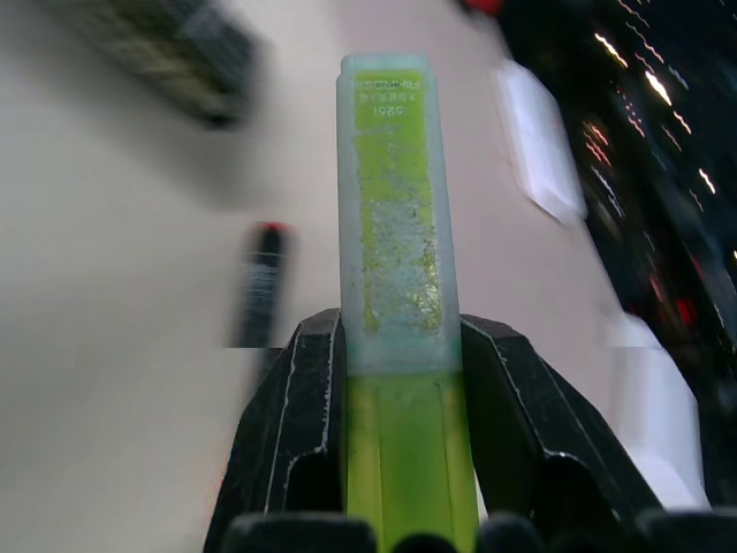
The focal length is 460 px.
- point (357, 75) observed depth (centimeters): 10
- camera depth of point (422, 82) (centimeters): 10
- point (590, 433) or point (439, 129) in front: point (590, 433)
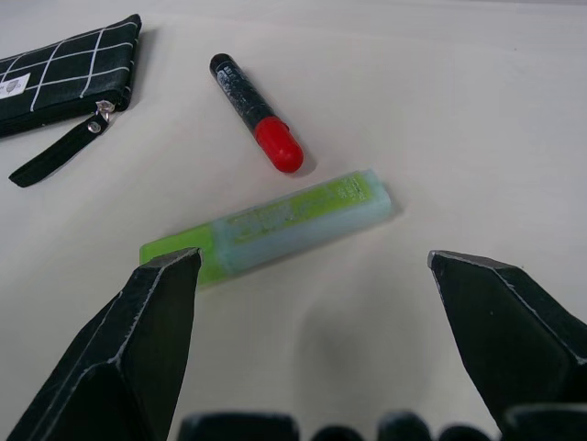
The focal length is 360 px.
- point (353, 358) observed depth (centimeters): 13
- camera depth of point (344, 170) (centimeters): 18
- point (148, 328) or point (86, 151) in front: point (148, 328)
